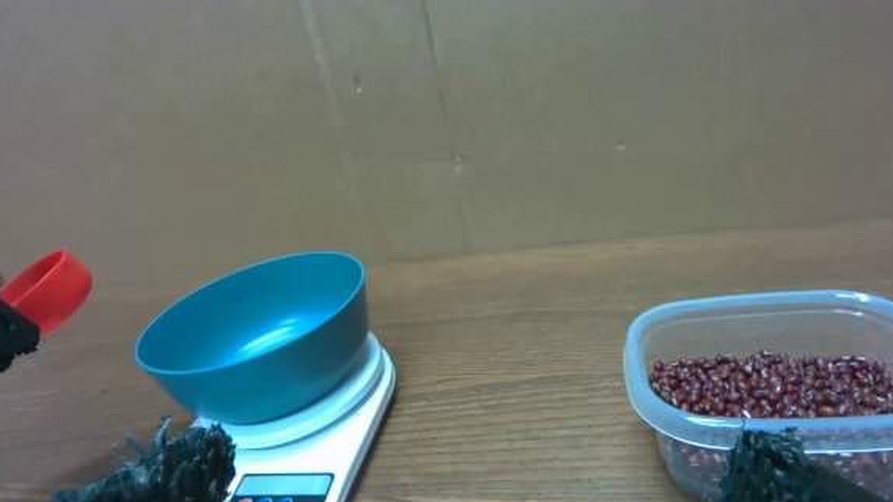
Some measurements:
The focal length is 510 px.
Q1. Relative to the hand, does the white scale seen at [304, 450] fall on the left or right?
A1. Left.

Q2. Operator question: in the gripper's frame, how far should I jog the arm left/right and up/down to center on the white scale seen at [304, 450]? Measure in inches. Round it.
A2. Left by 5 in / down by 7 in.

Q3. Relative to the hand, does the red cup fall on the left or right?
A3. Left.

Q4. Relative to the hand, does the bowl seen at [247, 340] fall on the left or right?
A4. Left.

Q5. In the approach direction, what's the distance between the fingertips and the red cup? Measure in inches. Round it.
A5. Around 8 in.

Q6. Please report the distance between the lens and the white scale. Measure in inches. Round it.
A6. Around 14 in.

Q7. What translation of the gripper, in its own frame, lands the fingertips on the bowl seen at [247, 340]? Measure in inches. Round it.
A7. Left by 8 in / down by 7 in / forward by 12 in.

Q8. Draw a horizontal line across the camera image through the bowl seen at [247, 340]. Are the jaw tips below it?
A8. Yes.

